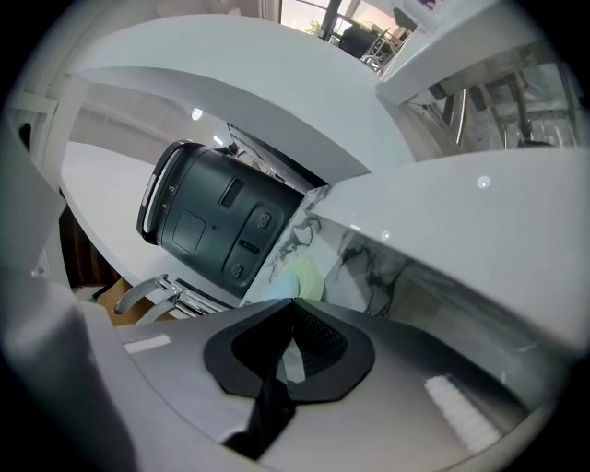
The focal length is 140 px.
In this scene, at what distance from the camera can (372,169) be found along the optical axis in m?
0.20

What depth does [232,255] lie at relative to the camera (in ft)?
1.65

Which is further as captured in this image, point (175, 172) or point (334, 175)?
point (175, 172)

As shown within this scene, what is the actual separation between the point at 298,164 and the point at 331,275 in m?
0.66

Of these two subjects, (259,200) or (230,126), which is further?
(230,126)

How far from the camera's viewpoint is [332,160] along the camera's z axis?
0.848 feet

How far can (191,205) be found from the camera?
455mm

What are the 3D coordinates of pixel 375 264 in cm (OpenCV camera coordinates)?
(7.8, 3.2, 12.3)

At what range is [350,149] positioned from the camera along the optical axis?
0.19 m

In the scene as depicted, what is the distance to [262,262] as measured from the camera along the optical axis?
20.55 inches

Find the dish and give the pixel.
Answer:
(303, 277)

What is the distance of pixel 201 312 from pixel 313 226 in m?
0.20

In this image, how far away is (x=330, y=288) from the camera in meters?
0.12

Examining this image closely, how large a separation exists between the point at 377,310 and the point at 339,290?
0.224 ft

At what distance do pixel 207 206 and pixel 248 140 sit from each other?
0.47m

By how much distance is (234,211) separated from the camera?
1.595ft

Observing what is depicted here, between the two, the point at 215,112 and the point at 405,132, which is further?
the point at 215,112

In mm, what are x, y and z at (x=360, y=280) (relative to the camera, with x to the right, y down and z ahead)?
(64, 48, 126)
